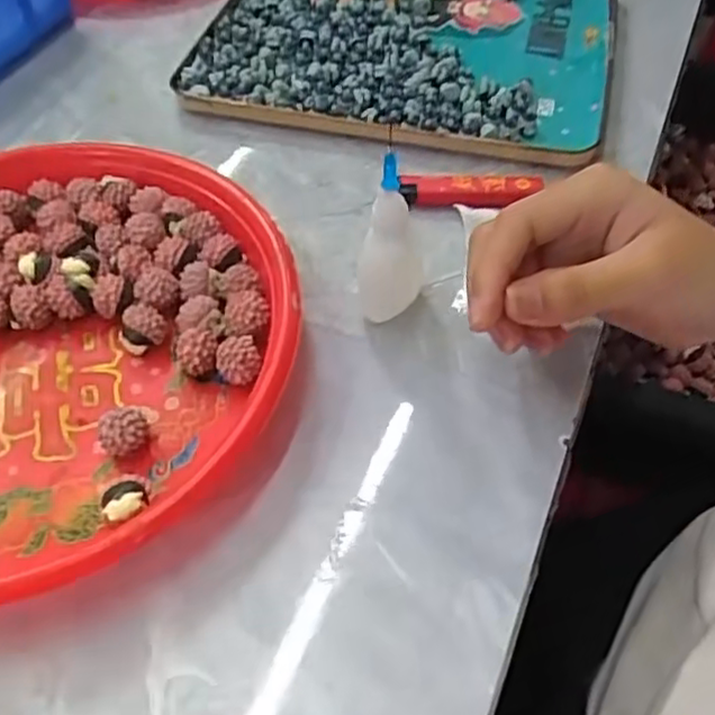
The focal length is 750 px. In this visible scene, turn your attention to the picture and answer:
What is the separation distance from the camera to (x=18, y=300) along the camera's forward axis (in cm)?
33.9

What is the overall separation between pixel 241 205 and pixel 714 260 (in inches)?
8.19

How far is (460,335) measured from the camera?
345 mm

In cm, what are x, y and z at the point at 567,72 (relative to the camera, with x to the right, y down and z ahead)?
(13.7, -18.6, 47.6)

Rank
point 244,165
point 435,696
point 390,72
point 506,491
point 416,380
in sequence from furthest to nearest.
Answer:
point 390,72
point 244,165
point 416,380
point 506,491
point 435,696

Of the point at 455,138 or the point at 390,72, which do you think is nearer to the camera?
the point at 455,138

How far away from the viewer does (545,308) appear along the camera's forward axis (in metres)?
0.271

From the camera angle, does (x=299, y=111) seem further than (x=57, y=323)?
Yes

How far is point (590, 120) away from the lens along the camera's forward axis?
1.445 feet

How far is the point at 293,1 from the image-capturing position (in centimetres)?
51.8

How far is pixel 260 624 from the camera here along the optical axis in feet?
0.886

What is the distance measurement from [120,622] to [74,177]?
231mm

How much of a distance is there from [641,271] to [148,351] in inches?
8.31

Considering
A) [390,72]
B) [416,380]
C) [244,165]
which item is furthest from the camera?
[390,72]

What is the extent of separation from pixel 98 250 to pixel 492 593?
236mm

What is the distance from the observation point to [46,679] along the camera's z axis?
26.1 centimetres

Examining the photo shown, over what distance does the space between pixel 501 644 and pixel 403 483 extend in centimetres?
7.1

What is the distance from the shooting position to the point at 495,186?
39.6 centimetres

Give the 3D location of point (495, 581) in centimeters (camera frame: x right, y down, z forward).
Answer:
(5.1, 8.3, 27.8)

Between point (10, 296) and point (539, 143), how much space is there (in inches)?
11.51

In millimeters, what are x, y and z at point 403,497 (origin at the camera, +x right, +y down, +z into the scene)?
(18, 56, 300)

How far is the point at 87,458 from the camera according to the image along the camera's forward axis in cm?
31.0
